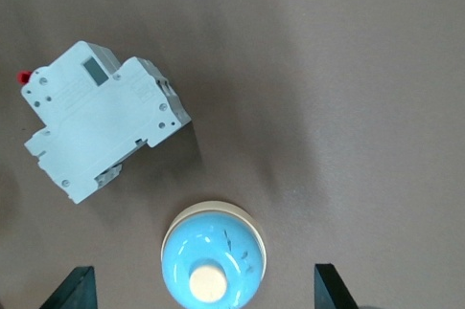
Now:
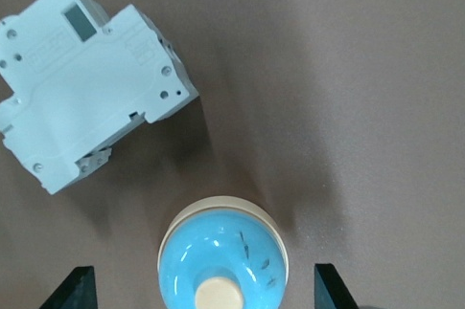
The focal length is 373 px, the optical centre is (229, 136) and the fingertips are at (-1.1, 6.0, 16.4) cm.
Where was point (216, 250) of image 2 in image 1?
[206, 244]
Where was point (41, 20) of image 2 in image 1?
[66, 70]
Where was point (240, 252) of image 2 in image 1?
[224, 246]
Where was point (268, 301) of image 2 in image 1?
[248, 284]
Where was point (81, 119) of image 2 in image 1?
[98, 145]
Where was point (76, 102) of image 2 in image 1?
[94, 132]
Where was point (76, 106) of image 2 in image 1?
[94, 135]
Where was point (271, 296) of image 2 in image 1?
[250, 280]
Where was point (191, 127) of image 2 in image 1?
[185, 145]
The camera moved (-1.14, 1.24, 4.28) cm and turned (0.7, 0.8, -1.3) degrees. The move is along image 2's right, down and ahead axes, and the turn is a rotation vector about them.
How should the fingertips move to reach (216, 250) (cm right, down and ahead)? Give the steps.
Match in image 1: (206, 244)
Lens distortion: small
Without the rotation = (206, 244) rotated by (-0.7, -0.8, 1.3) degrees = (198, 248)
Shift in x = 198 - 216 = -18 px
Pixels from centre = 198 - 229 = -31 px
Depth = (focal length * move right - pixels from centre * move ahead) / shift = (373 * (-1.14) - (-31) * 4.28) / (-18) = (-425.22 - (-132.68)) / (-18) = -292.54 / (-18) = 16.3 cm
Right of the camera = (x - centre x) * depth / focal length = (216 - 229) * 16.3 / 373 = -0.6 cm
Down from the camera = (y - centre y) * depth / focal length = (250 - 136) * 16.3 / 373 = 5.0 cm
From the fingertips = (right, down, depth) - fingertips = (-0.6, 5.0, 16.3) - (-1.1, 6.0, 16.4) = (0.5, -1.0, -0.1) cm
Is that point where the fingertips would close? yes
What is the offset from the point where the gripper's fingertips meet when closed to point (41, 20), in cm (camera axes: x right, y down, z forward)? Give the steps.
Match in image 1: (66, 70)
Lens distortion: small
Without the rotation = (66, 70) rotated by (-0.7, -0.8, 1.3) degrees = (62, 71)
Shift in y = 71 - 20 = 51 px
Pixels from centre = 71 - 136 = -65 px
Depth = (focal length * move down - pixels from centre * move ahead) / shift = (373 * 1.24 - (-65) * 4.28) / 51 = (462.52 - (-278.2)) / 51 = 740.72 / 51 = 14.5 cm
Right of the camera = (x - centre x) * depth / focal length = (41 - 229) * 14.5 / 373 = -7.3 cm
Down from the camera = (y - centre y) * depth / focal length = (20 - 136) * 14.5 / 373 = -4.5 cm
From the fingertips = (right, down, depth) - fingertips = (-7.3, -4.5, 14.5) - (-1.1, 6.0, 16.4) = (-6.2, -10.5, -1.9) cm
Is that point where the fingertips would close? no
